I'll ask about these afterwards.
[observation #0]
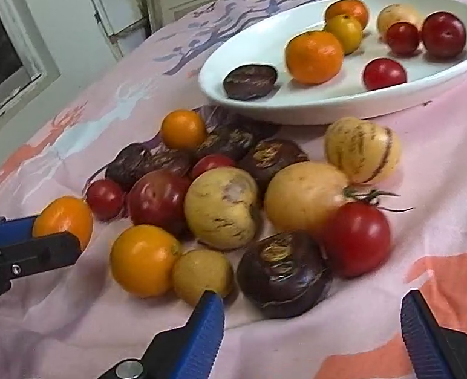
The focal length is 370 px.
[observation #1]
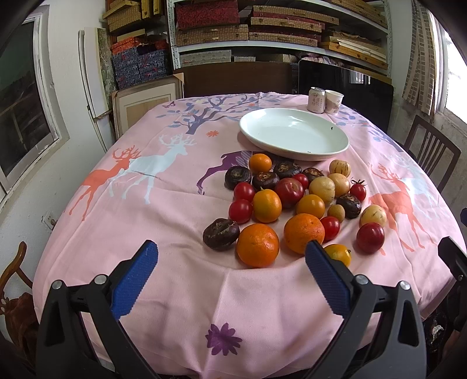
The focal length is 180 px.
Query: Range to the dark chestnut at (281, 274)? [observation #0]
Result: 5.7 inches
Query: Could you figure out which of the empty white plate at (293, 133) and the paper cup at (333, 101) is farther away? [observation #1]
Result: the paper cup
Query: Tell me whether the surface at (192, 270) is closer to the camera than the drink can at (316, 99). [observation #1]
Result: yes
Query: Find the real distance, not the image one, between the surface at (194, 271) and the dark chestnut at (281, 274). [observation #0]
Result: 1.6 inches
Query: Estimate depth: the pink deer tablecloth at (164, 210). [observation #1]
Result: 9.5 inches
